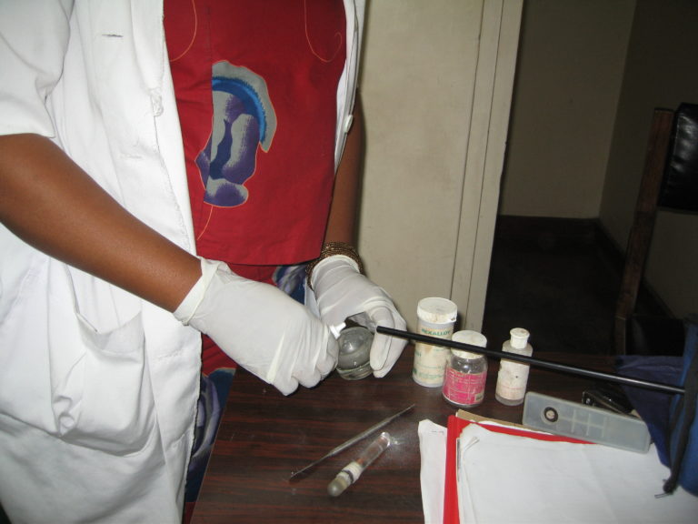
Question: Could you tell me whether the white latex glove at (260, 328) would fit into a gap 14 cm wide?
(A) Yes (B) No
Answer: A

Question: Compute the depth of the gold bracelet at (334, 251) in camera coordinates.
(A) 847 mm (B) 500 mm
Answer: A

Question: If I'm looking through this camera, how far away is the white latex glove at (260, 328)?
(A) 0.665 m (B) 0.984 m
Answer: A

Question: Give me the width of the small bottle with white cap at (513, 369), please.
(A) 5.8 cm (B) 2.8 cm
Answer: B

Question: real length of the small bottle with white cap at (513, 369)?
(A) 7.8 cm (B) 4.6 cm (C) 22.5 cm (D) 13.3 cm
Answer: A

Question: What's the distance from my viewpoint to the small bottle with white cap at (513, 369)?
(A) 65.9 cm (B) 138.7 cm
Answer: A

